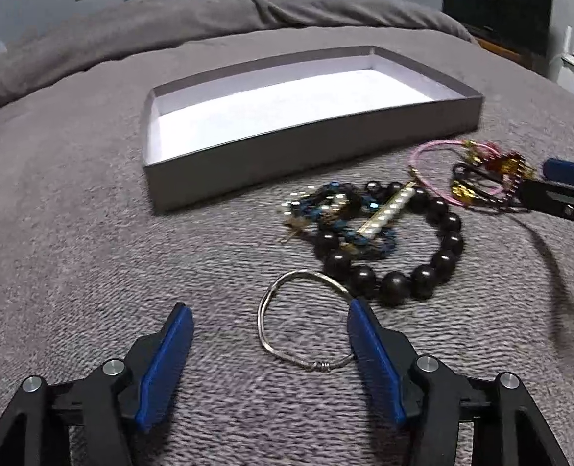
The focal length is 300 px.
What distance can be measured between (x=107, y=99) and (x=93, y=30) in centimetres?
46.3

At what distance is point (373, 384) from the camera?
83 mm

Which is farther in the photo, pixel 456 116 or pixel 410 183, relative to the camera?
pixel 456 116

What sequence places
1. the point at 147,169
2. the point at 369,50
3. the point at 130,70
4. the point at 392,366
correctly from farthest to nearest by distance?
the point at 130,70
the point at 369,50
the point at 147,169
the point at 392,366

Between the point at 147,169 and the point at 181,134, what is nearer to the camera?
the point at 147,169

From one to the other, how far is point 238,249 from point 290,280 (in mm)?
33

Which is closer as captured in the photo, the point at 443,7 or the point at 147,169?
the point at 147,169

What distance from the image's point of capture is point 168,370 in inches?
3.18

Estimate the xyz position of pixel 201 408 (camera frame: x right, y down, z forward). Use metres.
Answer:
(-0.030, 0.062, 0.091)

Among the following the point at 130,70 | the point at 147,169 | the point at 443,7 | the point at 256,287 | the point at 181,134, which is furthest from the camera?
the point at 443,7

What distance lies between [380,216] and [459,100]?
14.8 cm

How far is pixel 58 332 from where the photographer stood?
4.42 inches

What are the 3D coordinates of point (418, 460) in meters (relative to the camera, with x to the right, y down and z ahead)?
(0.027, 0.046, 0.044)

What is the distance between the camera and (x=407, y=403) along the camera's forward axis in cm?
6.3

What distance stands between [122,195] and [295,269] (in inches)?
5.66

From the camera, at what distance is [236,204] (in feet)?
0.595

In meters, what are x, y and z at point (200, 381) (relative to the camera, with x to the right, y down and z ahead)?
(-0.032, 0.055, 0.099)

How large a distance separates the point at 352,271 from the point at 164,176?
0.117 meters

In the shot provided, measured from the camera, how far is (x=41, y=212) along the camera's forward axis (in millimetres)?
192

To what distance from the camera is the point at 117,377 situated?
0.064 m

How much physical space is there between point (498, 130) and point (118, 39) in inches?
31.58

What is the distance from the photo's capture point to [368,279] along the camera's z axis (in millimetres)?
126

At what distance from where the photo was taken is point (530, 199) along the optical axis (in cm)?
13.6
